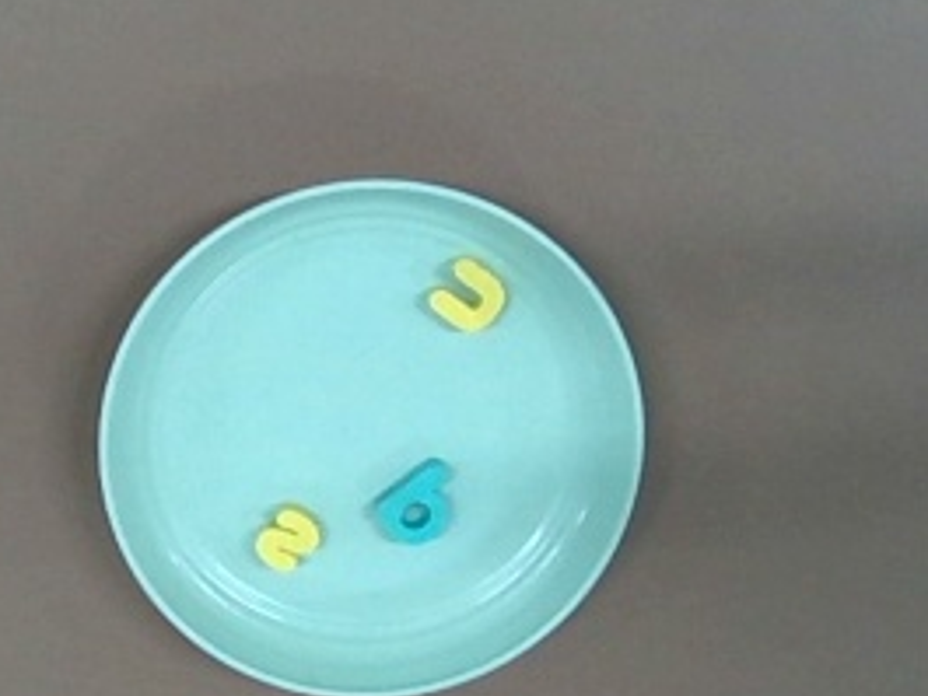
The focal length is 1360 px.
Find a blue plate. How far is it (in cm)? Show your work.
Pixel: (372, 438)
Opposite edges: (99, 440), (642, 440)
Size in the image = 642 - 99 = 543 px
Physical size ≈ 19.7 cm
Depth = focal length · physical size / size in the image = 1360 · 19.7 / 543 = 49.3 cm
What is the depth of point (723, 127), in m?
0.489
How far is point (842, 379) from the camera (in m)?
0.516
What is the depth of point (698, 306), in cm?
50.6
